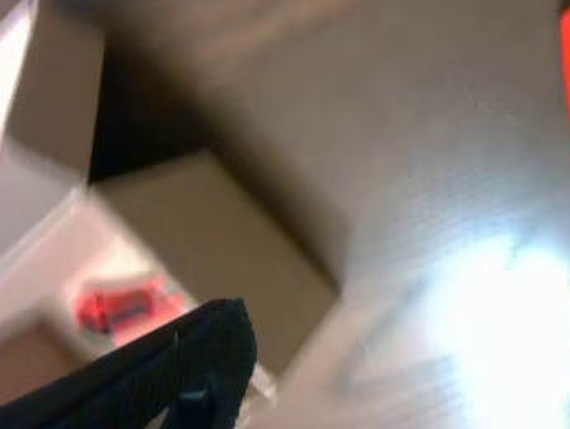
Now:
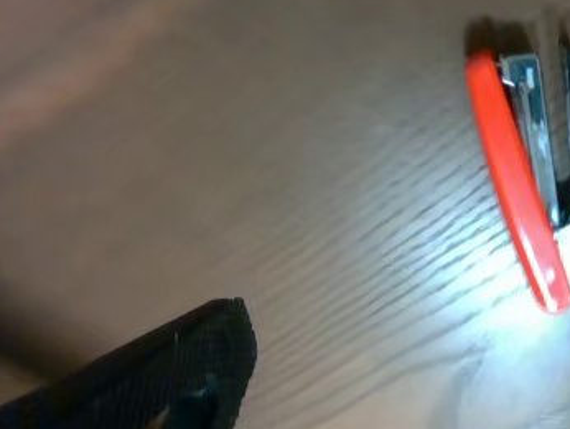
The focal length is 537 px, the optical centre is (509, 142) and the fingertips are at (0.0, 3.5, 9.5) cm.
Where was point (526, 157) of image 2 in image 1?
out of view
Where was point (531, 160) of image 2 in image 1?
out of view
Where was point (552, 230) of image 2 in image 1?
out of view
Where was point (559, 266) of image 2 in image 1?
out of view
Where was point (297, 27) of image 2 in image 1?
out of view
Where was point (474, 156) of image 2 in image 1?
[554, 80]
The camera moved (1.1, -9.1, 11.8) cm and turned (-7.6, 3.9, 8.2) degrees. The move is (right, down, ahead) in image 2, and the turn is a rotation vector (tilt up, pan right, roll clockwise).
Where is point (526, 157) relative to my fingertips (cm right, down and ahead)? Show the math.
Same point in image 1: out of view, so can't triangulate
Depth ≈ 18.9 cm
Right of the camera = (x − centre x) × depth / focal length = (526 − 509) × 18.9 / 537 = 0.6 cm
Down from the camera = (y − centre y) × depth / focal length = (157 − 142) × 18.9 / 537 = 0.5 cm
From the fingertips = (right, down, depth) − fingertips = (0.6, 0.5, 18.9) − (0.0, 3.5, 9.5) = (0.6, -3.0, 9.4) cm
Between the fingers? no
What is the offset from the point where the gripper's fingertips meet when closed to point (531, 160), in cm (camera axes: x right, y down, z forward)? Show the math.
Same point in image 1: out of view, so can't triangulate
Depth ≈ 19.2 cm
Right of the camera = (x − centre x) × depth / focal length = (531 − 509) × 19.2 / 537 = 0.8 cm
Down from the camera = (y − centre y) × depth / focal length = (160 − 142) × 19.2 / 537 = 0.6 cm
From the fingertips = (right, down, depth) − fingertips = (0.8, 0.6, 19.2) − (0.0, 3.5, 9.5) = (0.8, -2.9, 9.7) cm
Between the fingers? no
